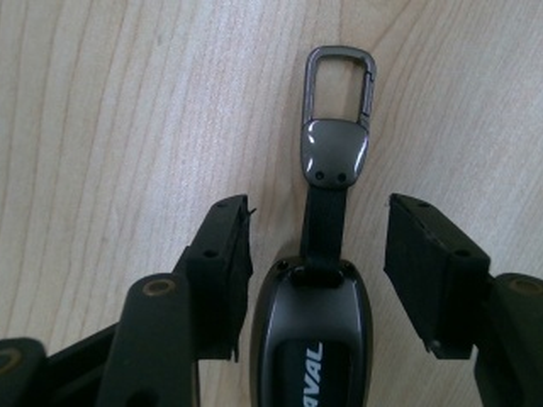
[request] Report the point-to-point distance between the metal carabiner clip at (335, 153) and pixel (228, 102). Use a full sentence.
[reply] From the metal carabiner clip at (335, 153) to pixel (228, 102) it is 1.5 inches.
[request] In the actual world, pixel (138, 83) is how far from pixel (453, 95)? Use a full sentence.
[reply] The estimated distance from pixel (453, 95) to pixel (138, 83) is 3.9 inches.
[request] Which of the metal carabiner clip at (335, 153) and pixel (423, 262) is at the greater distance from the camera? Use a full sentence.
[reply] Of the pair the metal carabiner clip at (335, 153) and pixel (423, 262), the one farther out is the metal carabiner clip at (335, 153).
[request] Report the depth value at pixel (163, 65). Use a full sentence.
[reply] The z-distance from the camera to pixel (163, 65) is 4.6 inches.
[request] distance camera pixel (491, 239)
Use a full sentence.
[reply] Pixel (491, 239) is at a depth of 4.9 inches.
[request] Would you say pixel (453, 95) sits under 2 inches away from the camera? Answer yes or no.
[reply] no
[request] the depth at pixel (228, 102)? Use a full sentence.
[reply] The distance from the camera to pixel (228, 102) comes out to 4.6 inches.
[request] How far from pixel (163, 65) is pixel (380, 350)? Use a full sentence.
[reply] As the crow flies, pixel (380, 350) to pixel (163, 65) is 4.9 inches.
